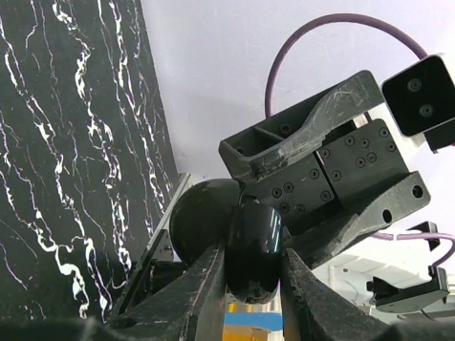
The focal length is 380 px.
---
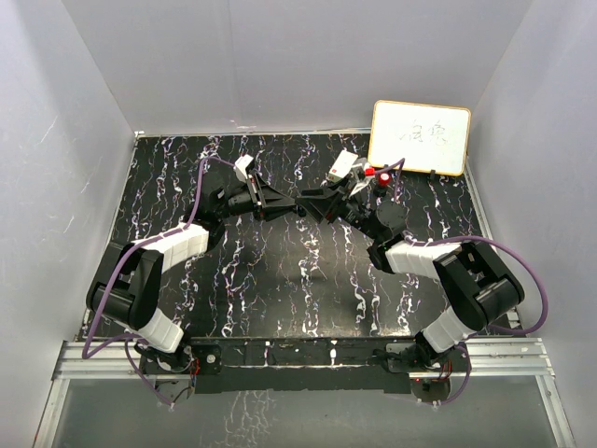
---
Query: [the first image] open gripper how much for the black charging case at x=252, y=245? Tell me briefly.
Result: Width-wise, the black charging case at x=252, y=245 comes in at 0.8 in.
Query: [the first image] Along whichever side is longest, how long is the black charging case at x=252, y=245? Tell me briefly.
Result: The estimated length of the black charging case at x=252, y=245 is 1.5 in.
